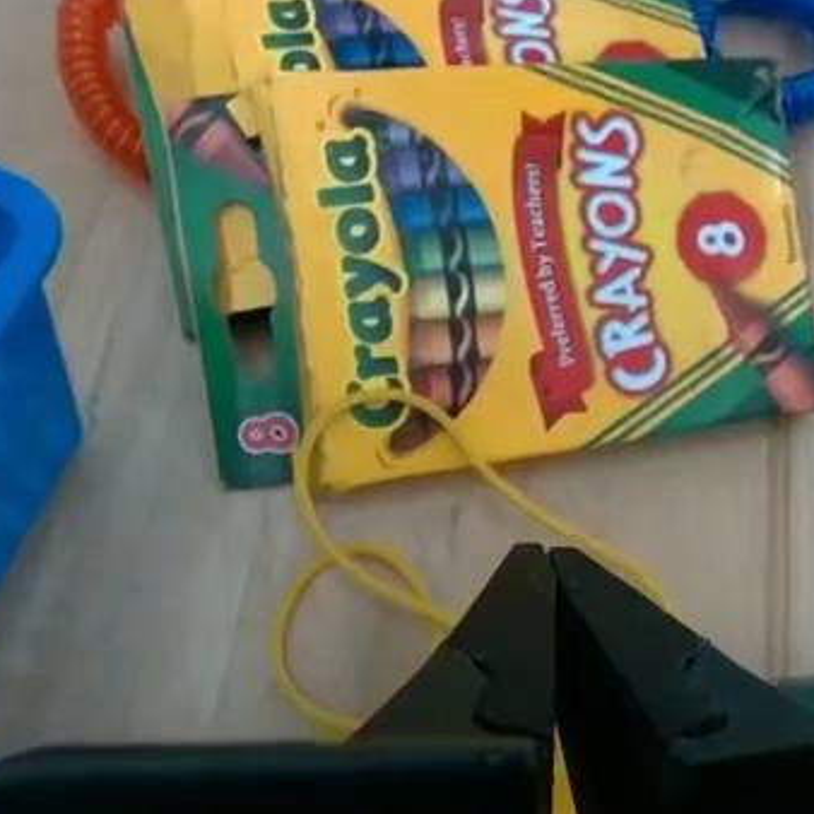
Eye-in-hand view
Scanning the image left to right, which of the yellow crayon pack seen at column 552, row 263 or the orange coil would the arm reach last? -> the yellow crayon pack
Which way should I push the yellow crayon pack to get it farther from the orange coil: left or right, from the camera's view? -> right
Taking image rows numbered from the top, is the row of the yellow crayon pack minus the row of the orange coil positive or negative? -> positive
